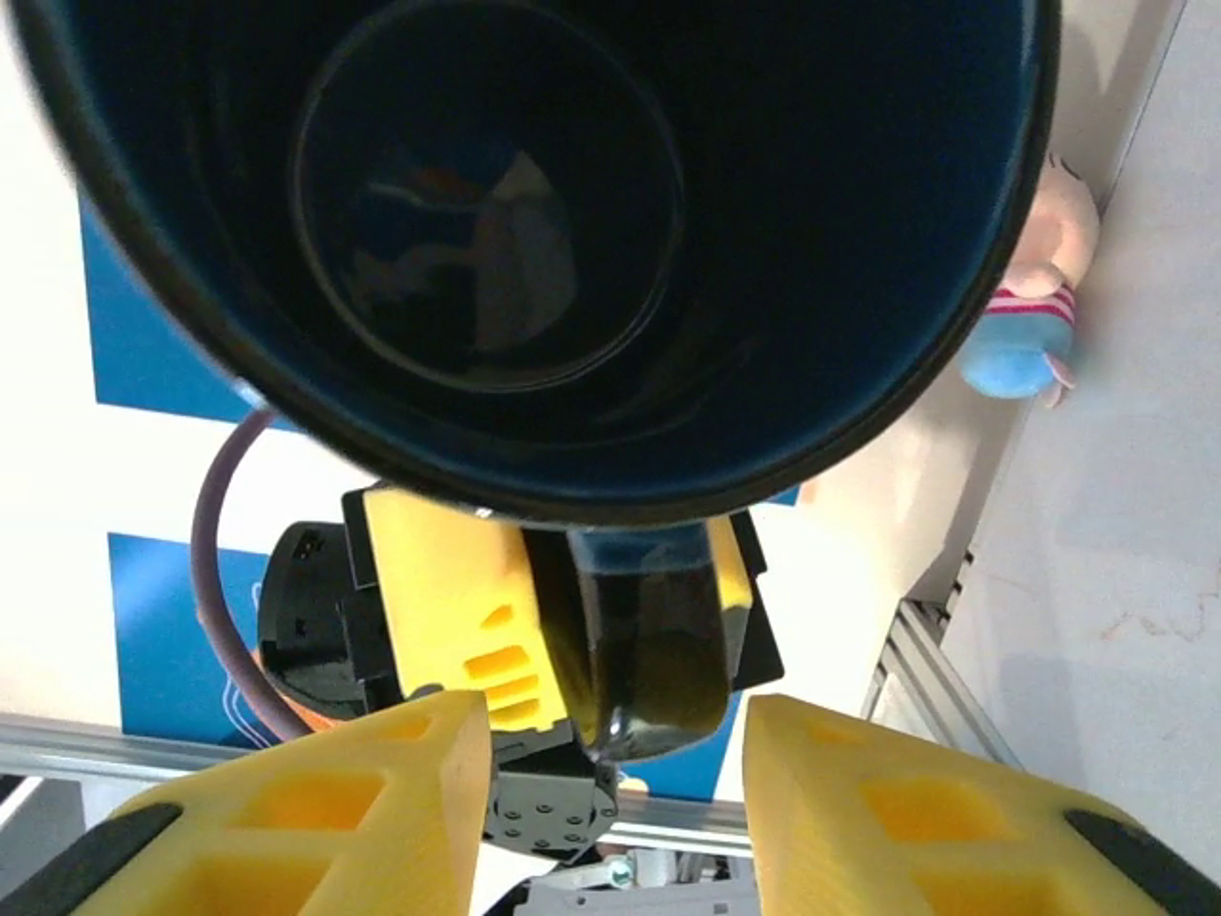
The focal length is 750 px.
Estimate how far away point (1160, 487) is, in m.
0.424
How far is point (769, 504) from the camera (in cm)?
66.9
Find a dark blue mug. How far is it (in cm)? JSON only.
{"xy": [596, 268], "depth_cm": 12.9}
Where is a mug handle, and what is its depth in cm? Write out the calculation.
Location: (651, 596)
Edge pixels: (588, 646), (723, 637)
Size in pixels = sqrt((723 - 588)**2 + (646 - 637)**2) = 135 px
Physical size ~ 1.5 cm
Depth = focal length * physical size / size in pixels = 750 * 1.5 / 135 = 8.3 cm
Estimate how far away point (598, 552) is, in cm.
7.9
